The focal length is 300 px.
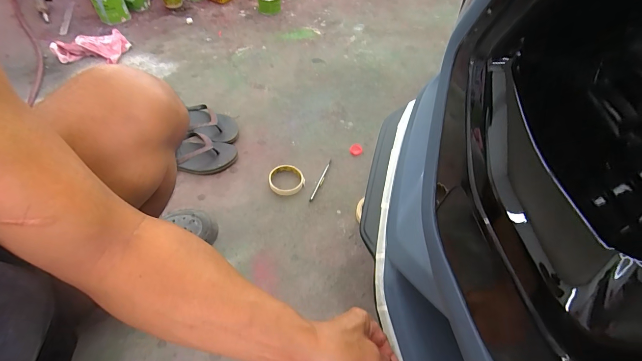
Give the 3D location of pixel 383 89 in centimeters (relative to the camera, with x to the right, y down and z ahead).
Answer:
(20.6, -30.3, 100.0)

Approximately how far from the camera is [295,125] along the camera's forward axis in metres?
0.87

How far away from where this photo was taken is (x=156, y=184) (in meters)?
0.39

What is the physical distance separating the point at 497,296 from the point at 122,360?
23.49 inches

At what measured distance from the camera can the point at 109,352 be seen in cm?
52.8

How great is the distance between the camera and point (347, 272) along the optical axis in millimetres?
629

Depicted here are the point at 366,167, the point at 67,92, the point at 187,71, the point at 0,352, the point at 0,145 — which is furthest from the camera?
the point at 187,71

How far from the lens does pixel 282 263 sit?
2.113ft

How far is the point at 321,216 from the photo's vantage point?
713 mm

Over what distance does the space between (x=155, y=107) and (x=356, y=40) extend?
102.0cm

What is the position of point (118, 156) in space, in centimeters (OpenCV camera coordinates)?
(-22.0, -2.6, 32.7)

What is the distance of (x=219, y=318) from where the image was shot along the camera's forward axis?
0.28 metres

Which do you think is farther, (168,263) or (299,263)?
(299,263)

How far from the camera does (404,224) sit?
0.42 meters

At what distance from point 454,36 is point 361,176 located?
21.85 inches

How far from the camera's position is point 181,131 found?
0.38m

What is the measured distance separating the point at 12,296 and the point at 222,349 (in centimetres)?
17.0

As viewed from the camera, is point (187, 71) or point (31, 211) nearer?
point (31, 211)

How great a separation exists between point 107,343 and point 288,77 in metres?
0.84

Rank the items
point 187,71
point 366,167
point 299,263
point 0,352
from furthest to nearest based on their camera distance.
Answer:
1. point 187,71
2. point 366,167
3. point 299,263
4. point 0,352

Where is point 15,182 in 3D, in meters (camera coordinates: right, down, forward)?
(-0.199, 0.001, 0.197)

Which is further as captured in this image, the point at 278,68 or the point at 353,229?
the point at 278,68

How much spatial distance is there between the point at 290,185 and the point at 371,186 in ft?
0.84
